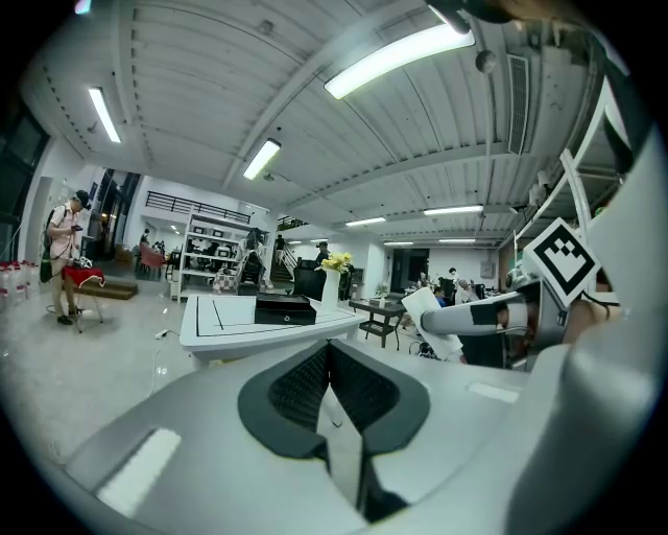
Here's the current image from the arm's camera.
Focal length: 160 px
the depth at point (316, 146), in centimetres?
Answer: Approximately 215.4 cm.
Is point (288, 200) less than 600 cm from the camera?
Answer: yes
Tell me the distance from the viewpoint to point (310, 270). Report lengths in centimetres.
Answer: Roughly 275.9 cm.
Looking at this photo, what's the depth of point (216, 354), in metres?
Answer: I'd say 0.345 m.
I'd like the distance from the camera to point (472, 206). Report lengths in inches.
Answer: 92.3 in.
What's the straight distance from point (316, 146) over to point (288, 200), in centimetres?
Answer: About 238.6 cm, straight-line.
